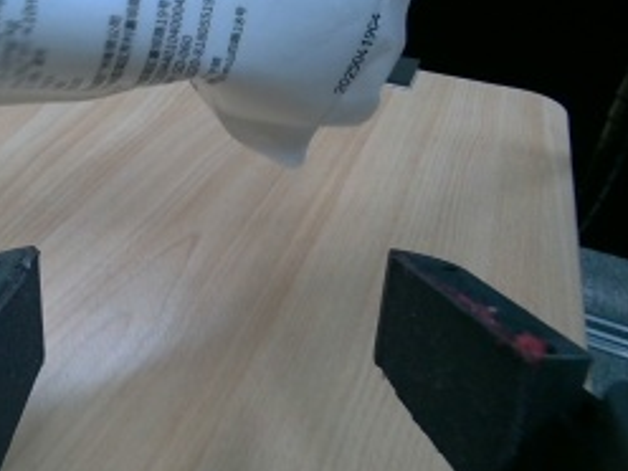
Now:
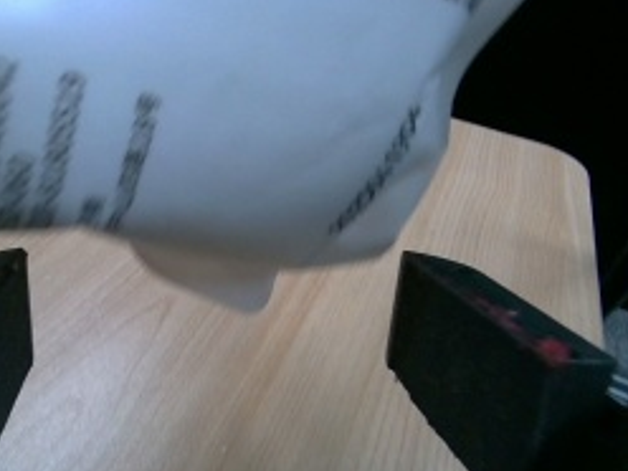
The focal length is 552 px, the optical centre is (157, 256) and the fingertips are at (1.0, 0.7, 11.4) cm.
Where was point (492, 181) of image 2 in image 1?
[477, 123]
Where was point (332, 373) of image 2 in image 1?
[336, 288]
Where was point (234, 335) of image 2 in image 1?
[256, 255]
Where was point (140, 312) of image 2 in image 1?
[171, 246]
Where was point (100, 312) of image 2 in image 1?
[136, 248]
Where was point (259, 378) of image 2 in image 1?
[269, 304]
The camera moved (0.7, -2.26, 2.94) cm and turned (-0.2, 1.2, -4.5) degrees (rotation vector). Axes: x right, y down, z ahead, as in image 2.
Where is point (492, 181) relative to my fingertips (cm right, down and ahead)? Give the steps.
Same point in image 1: (477, 123)
Lens distortion: small
Without the rotation = (477, 123) rotated by (0.2, -1.2, 4.5) degrees = (471, 147)
Shift in y = 147 - 181 = -34 px
Pixels from centre = 147 - 256 = -109 px
Depth = (focal length × move down - pixels from centre × move ahead) / shift = (552 × (-2.26) - (-109) × 2.94) / (-34) = (-1247.52 - (-320.46)) / (-34) = -927.06 / (-34) = 27.3 cm
Right of the camera ≈ 16.7 cm
Down from the camera ≈ -3.8 cm
From the fingertips = (right, down, depth) - fingertips = (16.7, -3.8, 27.3) - (1.0, 0.7, 11.4) = (15.7, -4.5, 15.9) cm
Would closing now pinch that exact spot? no
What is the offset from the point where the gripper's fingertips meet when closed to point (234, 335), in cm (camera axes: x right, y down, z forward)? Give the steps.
Same point in image 1: (256, 255)
Lens distortion: small
Without the rotation = (256, 255) rotated by (0.2, -1.2, 4.5) degrees = (244, 260)
Shift in y = 260 - 335 = -75 px
Pixels from centre = 260 - 256 = 4 px
Depth = (focal length × move down - pixels from centre × move ahead) / shift = (552 × (-2.26) - 4 × 2.94) / (-75) = (-1247.52 - 11.76) / (-75) = -1259.28 / (-75) = 16.8 cm
Right of the camera = (x - centre x) × depth / focal length = (234 - 157) × 16.8 / 552 = 2.3 cm
Down from the camera = (y - centre y) × depth / focal length = (335 - 256) × 16.8 / 552 = 2.4 cm
From the fingertips = (right, down, depth) - fingertips = (2.3, 2.4, 16.8) - (1.0, 0.7, 11.4) = (1.3, 1.7, 5.4) cm
Would closing now pinch that exact spot? no
